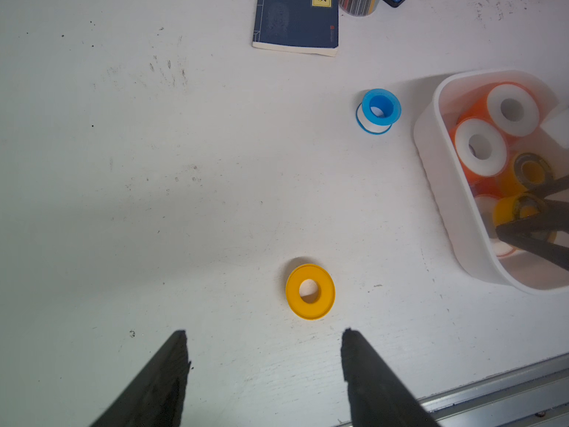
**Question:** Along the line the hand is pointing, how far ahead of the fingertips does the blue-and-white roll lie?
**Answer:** roughly 0.312 m

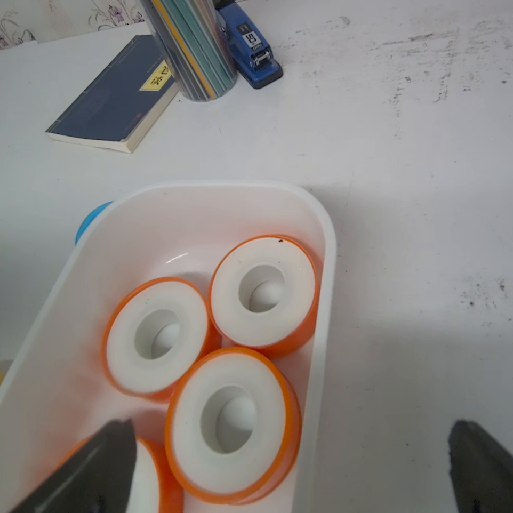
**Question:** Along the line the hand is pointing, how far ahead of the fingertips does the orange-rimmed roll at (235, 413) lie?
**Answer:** roughly 0.081 m

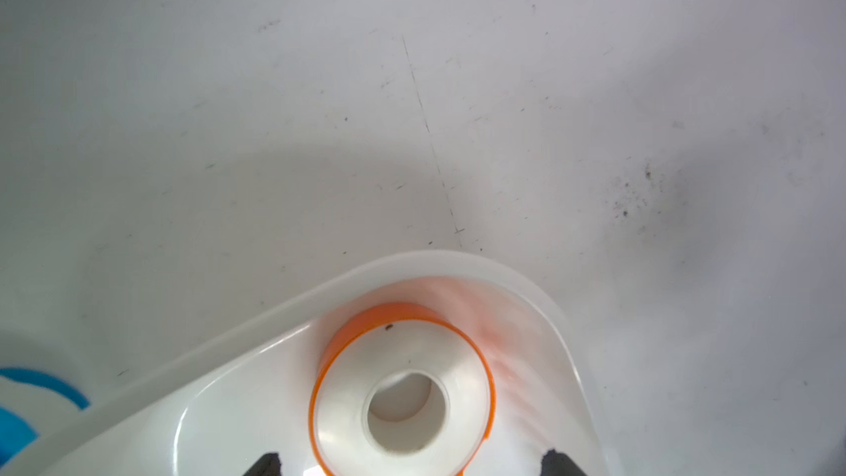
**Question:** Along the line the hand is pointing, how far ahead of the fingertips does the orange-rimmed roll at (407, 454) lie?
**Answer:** roughly 0.024 m

